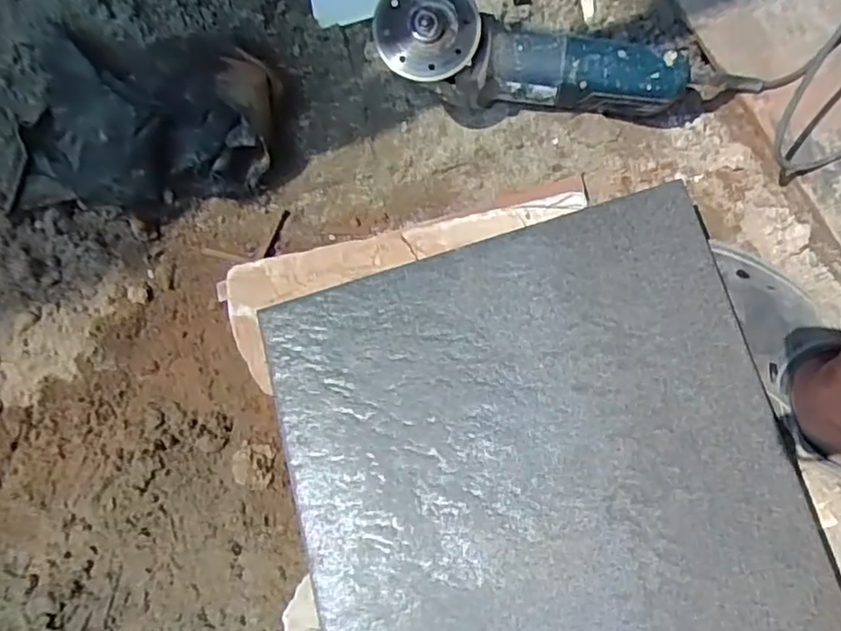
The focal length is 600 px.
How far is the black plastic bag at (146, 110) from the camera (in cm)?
64.8
